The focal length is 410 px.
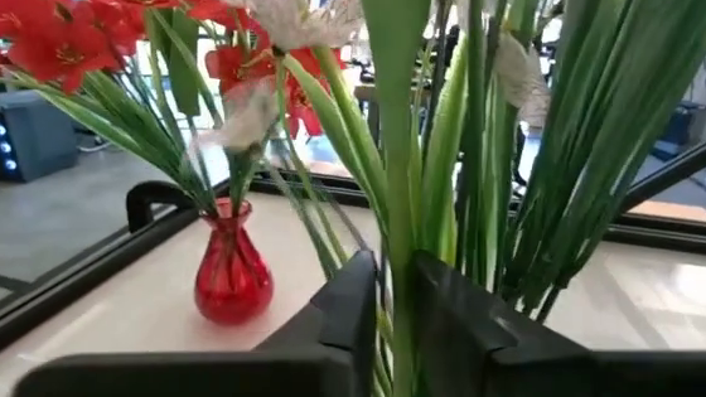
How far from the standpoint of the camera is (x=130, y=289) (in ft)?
1.325

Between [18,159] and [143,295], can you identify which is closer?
[143,295]

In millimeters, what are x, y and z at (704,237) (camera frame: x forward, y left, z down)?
(528, -460, 51)

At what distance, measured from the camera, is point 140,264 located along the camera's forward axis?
44.6 cm

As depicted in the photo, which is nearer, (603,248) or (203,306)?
(203,306)

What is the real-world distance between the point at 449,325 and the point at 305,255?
41.3 cm

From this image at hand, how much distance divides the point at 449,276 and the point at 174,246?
0.461m

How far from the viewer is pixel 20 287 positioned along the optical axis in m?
1.808

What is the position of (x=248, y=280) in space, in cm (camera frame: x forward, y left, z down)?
(35.6, 9.1, 7.1)

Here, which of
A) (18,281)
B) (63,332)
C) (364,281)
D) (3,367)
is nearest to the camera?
(364,281)

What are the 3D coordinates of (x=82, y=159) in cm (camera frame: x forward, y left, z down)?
(348.4, 232.5, -33.6)

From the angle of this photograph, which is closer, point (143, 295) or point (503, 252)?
point (503, 252)

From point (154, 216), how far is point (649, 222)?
68.4cm

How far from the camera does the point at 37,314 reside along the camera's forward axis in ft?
1.156

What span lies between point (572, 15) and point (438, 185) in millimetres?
55

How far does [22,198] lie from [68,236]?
31.04 inches

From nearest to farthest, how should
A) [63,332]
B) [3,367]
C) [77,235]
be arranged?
[3,367], [63,332], [77,235]

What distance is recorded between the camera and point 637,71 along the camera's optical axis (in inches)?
4.10

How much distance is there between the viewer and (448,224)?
0.373 ft

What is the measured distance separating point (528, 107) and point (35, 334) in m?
0.413

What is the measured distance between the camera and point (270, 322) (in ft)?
1.207

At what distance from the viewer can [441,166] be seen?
0.109m

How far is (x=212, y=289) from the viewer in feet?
1.147
